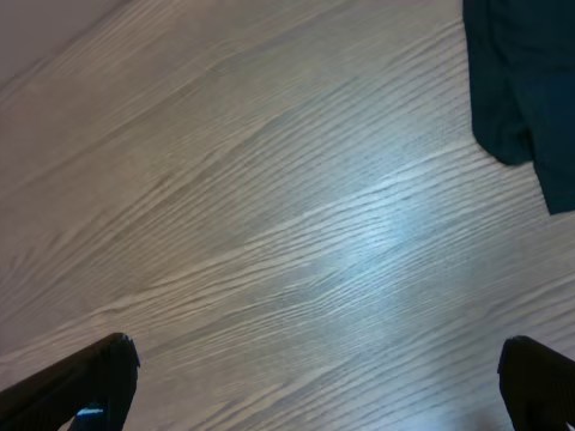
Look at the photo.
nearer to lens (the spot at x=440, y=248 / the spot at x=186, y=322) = spot at x=440, y=248
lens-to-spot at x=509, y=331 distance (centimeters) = 36.5
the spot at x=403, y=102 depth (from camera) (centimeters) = 41.5
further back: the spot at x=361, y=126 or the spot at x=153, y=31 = spot at x=153, y=31
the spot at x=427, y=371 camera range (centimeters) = 38.8
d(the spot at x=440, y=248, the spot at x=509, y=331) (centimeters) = 10.4
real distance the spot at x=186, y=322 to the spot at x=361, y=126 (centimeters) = 31.2
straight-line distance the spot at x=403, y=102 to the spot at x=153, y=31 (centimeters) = 34.8
